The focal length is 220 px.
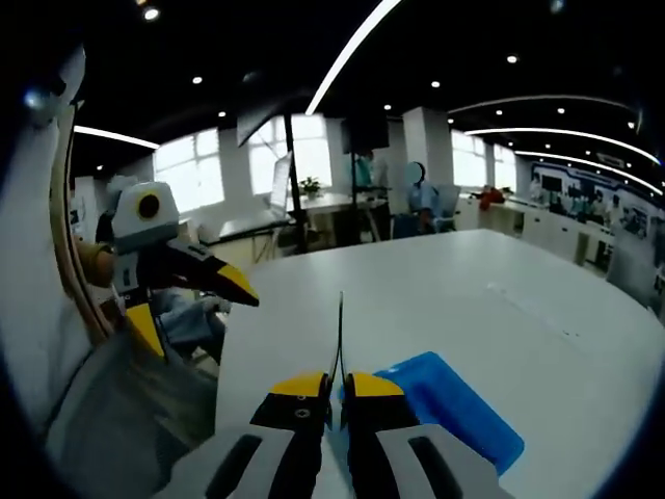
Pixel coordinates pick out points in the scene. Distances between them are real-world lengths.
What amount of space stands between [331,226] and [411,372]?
2.764 metres

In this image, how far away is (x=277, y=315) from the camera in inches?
16.39

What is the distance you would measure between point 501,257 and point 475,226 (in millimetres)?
2393

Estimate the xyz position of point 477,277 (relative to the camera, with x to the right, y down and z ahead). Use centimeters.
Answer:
(37.4, 2.9, 49.4)

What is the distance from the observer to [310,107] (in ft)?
10.518

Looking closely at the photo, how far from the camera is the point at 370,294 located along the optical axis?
1.532 feet

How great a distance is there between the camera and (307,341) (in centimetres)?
34.3

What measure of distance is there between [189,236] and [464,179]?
601.1 cm

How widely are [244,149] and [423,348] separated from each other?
444.9 cm

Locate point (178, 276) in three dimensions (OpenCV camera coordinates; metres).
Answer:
(-0.168, 0.011, 0.192)

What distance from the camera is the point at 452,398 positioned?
0.185 m

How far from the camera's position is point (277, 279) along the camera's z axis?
0.577m

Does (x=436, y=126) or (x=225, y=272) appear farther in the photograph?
(x=436, y=126)

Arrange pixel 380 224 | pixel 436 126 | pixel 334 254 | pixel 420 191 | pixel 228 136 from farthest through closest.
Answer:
pixel 228 136, pixel 436 126, pixel 380 224, pixel 420 191, pixel 334 254

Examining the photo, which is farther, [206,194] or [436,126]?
[206,194]

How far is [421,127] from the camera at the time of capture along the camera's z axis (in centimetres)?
298.5

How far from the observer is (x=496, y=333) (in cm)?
29.7
